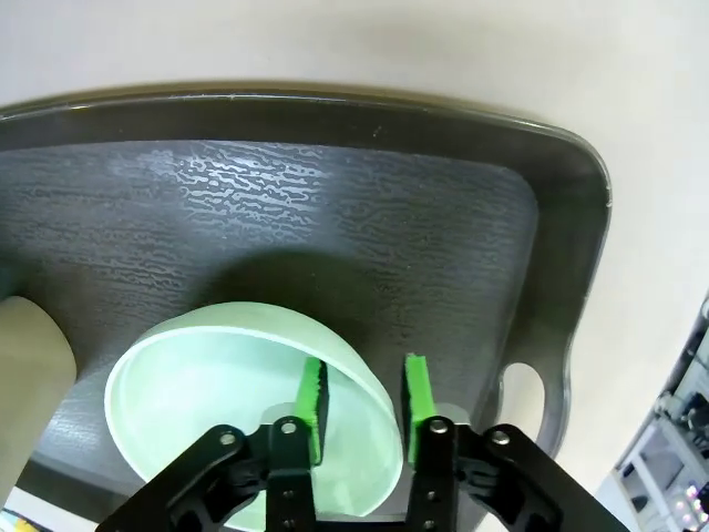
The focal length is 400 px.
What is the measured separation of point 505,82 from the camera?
0.130m

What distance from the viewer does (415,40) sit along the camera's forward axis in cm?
12.5

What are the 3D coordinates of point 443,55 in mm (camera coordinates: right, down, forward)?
(30, -78, 127)

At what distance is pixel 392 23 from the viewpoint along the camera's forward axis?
122 mm

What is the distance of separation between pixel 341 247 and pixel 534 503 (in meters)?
0.113

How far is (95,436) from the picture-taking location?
0.679 feet

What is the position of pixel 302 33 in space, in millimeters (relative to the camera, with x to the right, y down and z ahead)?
(-20, -85, 123)

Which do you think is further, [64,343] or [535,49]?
[64,343]

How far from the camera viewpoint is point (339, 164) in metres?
0.143

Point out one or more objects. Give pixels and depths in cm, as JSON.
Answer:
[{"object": "mint green bowl", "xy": [223, 411], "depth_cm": 16.6}]

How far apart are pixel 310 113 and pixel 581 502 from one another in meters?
0.129

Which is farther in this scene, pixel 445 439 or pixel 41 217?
pixel 41 217

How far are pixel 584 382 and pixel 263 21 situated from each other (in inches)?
9.04

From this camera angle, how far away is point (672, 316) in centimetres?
17.7

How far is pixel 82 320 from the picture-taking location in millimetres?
170

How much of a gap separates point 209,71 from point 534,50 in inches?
4.74

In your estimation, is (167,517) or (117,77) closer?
(167,517)

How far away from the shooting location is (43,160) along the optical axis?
0.446 feet
